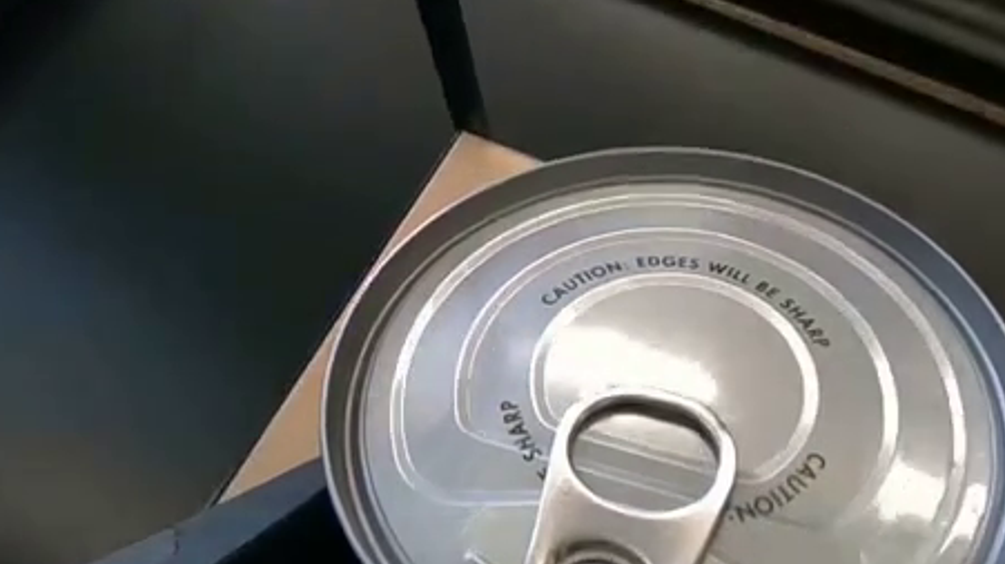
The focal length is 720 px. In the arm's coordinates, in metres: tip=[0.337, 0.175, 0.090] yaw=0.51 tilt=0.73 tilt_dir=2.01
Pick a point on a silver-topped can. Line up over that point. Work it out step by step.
Silver-topped can: pixel (674, 424)
Spot straight below the gripper: (665, 466)
Gap right in the image ≈ -0.002 m
Gap up in the image ≈ 0.000 m
Image right, in the arm's axes = (cos(yaw), sin(yaw)) = (cos(0.51), sin(0.51)) = (0.873, 0.488)
Image up, in the arm's axes = (-sin(yaw), cos(yaw)) = (-0.488, 0.873)
Move = gap right × image right + gap up × image up = -0.002 × (0.873, 0.488) + 0.000 × (-0.488, 0.873) = (-0.002, -0.001) m
Goal = tip + move = (0.337, 0.175) + (-0.002, -0.001) = (0.335, 0.174) m
Distance to move = √((-0.002)² + (-0.001)²) = 0.002 m
Lined up to begin with (within 0.02 m)? 0.002 < 0.02, so yes
